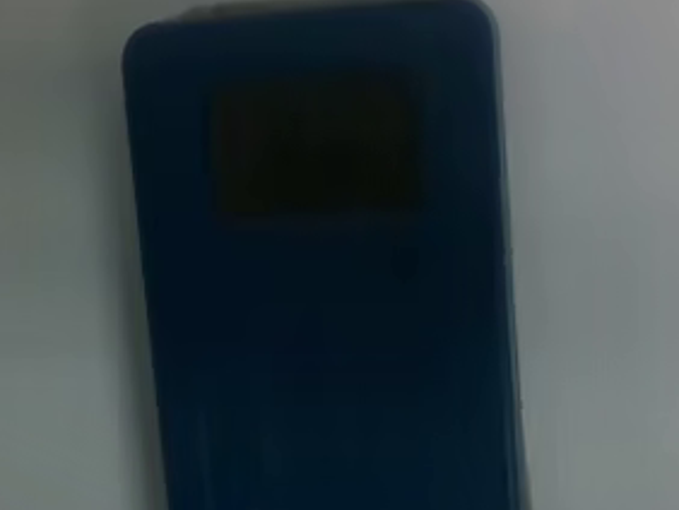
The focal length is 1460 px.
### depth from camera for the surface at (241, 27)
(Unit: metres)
~0.217 metres

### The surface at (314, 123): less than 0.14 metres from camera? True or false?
false

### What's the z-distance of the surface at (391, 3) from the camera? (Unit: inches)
~8.5 inches

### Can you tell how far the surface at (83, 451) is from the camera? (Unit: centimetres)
~25.4 centimetres

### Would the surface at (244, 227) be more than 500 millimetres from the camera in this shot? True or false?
false

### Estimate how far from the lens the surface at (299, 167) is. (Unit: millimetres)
~217 millimetres

